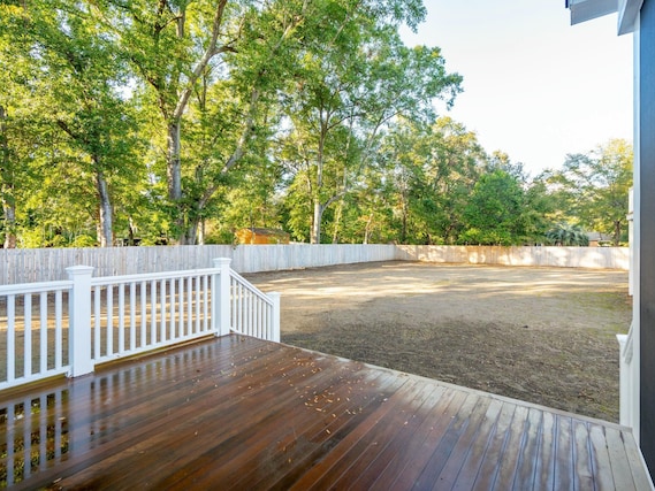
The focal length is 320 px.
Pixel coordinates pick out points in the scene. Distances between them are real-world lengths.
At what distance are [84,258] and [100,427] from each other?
8.82 metres

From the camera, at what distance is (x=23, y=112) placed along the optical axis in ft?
27.5

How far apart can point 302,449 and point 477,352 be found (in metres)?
3.50

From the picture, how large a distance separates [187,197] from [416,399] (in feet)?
37.4

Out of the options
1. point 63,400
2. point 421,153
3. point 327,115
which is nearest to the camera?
point 63,400

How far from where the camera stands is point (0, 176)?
9209 mm

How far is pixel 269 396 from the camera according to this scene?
2569 millimetres

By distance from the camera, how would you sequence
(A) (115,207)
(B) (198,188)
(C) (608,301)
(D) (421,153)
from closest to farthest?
1. (C) (608,301)
2. (B) (198,188)
3. (A) (115,207)
4. (D) (421,153)

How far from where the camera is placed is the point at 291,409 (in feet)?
7.75

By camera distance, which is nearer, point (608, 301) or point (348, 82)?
point (608, 301)

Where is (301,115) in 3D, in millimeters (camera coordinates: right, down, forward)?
(-1482, -7481, 18630)

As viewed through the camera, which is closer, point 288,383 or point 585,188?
point 288,383

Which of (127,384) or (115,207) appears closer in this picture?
(127,384)

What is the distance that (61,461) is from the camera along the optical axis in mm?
1790

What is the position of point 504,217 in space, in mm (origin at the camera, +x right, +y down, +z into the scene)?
(11427, -1789, 20346)

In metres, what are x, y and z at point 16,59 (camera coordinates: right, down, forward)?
(-7.43, -4.48, 8.05)

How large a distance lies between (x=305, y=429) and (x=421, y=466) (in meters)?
0.75

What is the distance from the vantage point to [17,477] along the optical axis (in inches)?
65.8

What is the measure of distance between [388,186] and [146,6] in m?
15.5

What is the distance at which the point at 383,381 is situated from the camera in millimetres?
2864

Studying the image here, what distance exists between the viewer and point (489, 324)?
19.6 feet

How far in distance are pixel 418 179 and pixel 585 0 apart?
2113 cm

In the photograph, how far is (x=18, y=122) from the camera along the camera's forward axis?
8.53m
